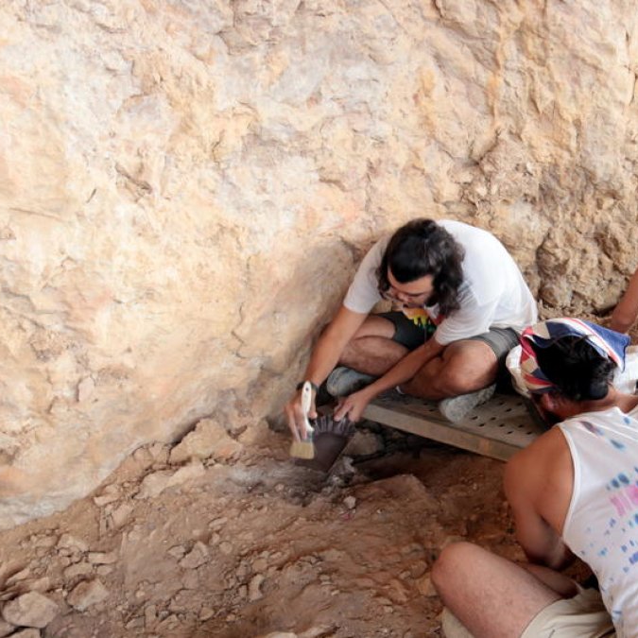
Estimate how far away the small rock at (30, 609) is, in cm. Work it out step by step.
Opposite edges: (2, 607), (59, 612)
Physical span ≈ 15.7 cm
Apparent span = √((59 − 2)² + (612 − 607)²) = 57 px
Focal length ≈ 870 px
Distance from the camera = focal length × physical span ÷ apparent span = 870 × 15.7 ÷ 57 = 239.6 cm
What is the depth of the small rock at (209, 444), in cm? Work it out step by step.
Opposite edges: (169, 453), (241, 446)
Physical span ≈ 24.8 cm
Apparent span = √((241 − 169)² + (453 − 446)²) = 72 px
Distance from the camera = focal length × physical span ÷ apparent span = 870 × 24.8 ÷ 72 = 299.7 cm
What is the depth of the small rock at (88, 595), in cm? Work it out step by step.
Opposite edges: (68, 603), (104, 585)
Physical span ≈ 11.5 cm
Apparent span = √((104 − 68)² + (603 − 585)²) = 40 px
Distance from the camera = focal length × physical span ÷ apparent span = 870 × 11.5 ÷ 40 = 250.1 cm
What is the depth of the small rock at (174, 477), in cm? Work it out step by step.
Opposite edges: (134, 497), (204, 465)
Physical span ≈ 25.0 cm
Apparent span = √((204 − 134)² + (497 − 465)²) = 77 px
Distance from the camera = focal length × physical span ÷ apparent span = 870 × 25.0 ÷ 77 = 282.5 cm
